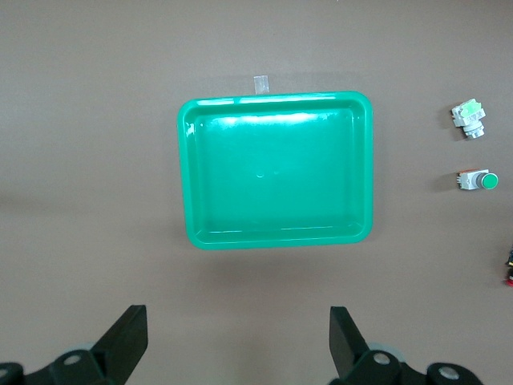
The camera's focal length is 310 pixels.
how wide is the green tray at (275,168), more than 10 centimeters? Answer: yep
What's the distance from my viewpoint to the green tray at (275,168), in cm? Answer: I'd estimate 56.5 centimeters.
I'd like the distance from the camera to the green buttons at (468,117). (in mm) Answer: 537 millimeters from the camera.
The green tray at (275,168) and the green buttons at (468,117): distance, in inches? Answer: Looks like 13.7 inches.
